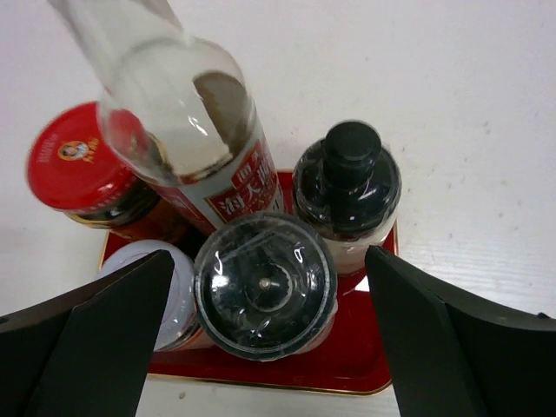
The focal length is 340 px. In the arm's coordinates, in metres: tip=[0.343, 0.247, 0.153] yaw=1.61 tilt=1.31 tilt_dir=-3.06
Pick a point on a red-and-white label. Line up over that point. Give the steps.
Red-and-white label: pixel (246, 188)
Spot straight below the gripper: (268, 255)
Offset right in the image ≈ -0.011 m
Offset up in the image ≈ 0.033 m
Image right, in the arm's axes = (cos(yaw), sin(yaw)) = (cos(1.61), sin(1.61)) = (-0.039, 0.999)
Image up, in the arm's axes = (-sin(yaw), cos(yaw)) = (-0.999, -0.039)
Move = offset right * image right + offset up * image up = -0.011 * (-0.039, 0.999) + 0.033 * (-0.999, -0.039) = (-0.033, -0.012) m
New position = tip + move = (0.343, 0.247) + (-0.033, -0.012) = (0.310, 0.235) m
Distance to move = sqrt((-0.033)^2 + (-0.012)^2) = 0.035 m
Lined up before the move (within 0.02 m)? 0.035 >= 0.02, so no
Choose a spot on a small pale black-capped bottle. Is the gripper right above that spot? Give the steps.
Small pale black-capped bottle: pixel (347, 178)
Spot straight below the gripper: (268, 255)
Offset right in the image ≈ 0.037 m
Offset up in the image ≈ 0.034 m
Image right, in the arm's axes = (cos(yaw), sin(yaw)) = (cos(1.61), sin(1.61)) = (-0.039, 0.999)
Image up, in the arm's axes = (-sin(yaw), cos(yaw)) = (-0.999, -0.039)
Move = offset right * image right + offset up * image up = 0.037 * (-0.039, 0.999) + 0.034 * (-0.999, -0.039) = (-0.035, 0.036) m
New position = tip + move = (0.343, 0.247) + (-0.035, 0.036) = (0.308, 0.283) m
Distance to move = sqrt((-0.035)^2 + 0.036^2) = 0.050 m
Lined up (within 0.02 m)? 0.050 >= 0.02, so no
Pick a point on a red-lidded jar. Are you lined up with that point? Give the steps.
Red-lidded jar: pixel (74, 162)
Spot straight below the gripper: (268, 255)
Offset right in the image ≈ -0.099 m
Offset up in the image ≈ 0.052 m
Image right, in the arm's axes = (cos(yaw), sin(yaw)) = (cos(1.61), sin(1.61)) = (-0.039, 0.999)
Image up, in the arm's axes = (-sin(yaw), cos(yaw)) = (-0.999, -0.039)
Move = offset right * image right + offset up * image up = -0.099 * (-0.039, 0.999) + 0.052 * (-0.999, -0.039) = (-0.048, -0.101) m
New position = tip + move = (0.343, 0.247) + (-0.048, -0.101) = (0.295, 0.146) m
Distance to move = sqrt((-0.048)^2 + (-0.101)^2) = 0.112 m
Lined up (within 0.02 m)? 0.112 >= 0.02, so no
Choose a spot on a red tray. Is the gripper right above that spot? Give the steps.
Red tray: pixel (352, 357)
Spot straight below the gripper: (268, 255)
Offset right in the image ≈ 0.038 m
Offset up in the image ≈ -0.039 m
Image right, in the arm's axes = (cos(yaw), sin(yaw)) = (cos(1.61), sin(1.61)) = (-0.039, 0.999)
Image up, in the arm's axes = (-sin(yaw), cos(yaw)) = (-0.999, -0.039)
Move = offset right * image right + offset up * image up = 0.038 * (-0.039, 0.999) + (-0.039) * (-0.999, -0.039) = (0.037, 0.039) m
New position = tip + move = (0.343, 0.247) + (0.037, 0.039) = (0.380, 0.286) m
Distance to move = sqrt(0.037^2 + 0.039^2) = 0.054 m
Lined up (within 0.02 m)? 0.054 >= 0.02, so no
